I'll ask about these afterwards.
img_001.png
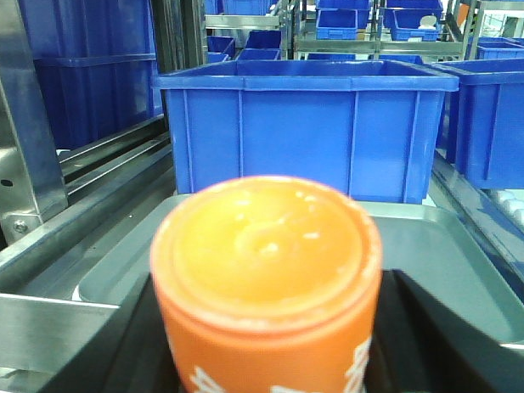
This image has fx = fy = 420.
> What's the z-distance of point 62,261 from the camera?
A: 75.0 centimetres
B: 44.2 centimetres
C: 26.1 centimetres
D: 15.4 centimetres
B
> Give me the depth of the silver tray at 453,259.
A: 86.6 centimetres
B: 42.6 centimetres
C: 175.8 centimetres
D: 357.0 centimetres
B
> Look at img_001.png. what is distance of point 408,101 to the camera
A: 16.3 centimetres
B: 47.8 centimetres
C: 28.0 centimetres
B
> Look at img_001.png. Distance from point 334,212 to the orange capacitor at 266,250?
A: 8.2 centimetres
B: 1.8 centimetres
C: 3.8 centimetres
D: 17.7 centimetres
B
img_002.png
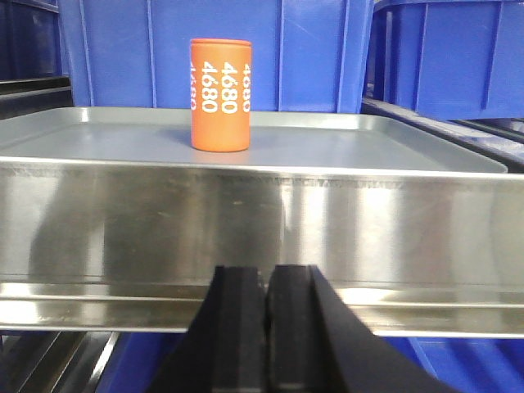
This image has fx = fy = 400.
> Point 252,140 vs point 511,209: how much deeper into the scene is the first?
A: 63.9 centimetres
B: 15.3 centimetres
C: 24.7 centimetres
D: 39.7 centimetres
B
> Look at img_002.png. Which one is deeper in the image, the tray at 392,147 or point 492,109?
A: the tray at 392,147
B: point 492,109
B
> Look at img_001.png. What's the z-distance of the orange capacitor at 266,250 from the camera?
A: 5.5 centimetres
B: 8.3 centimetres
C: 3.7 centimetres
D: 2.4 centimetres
B
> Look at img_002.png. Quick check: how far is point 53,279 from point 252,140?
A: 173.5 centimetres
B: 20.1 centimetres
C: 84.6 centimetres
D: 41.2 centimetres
B
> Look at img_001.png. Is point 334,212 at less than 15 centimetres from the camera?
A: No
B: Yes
B
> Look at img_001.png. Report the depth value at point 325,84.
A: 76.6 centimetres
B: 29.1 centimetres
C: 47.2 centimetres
C
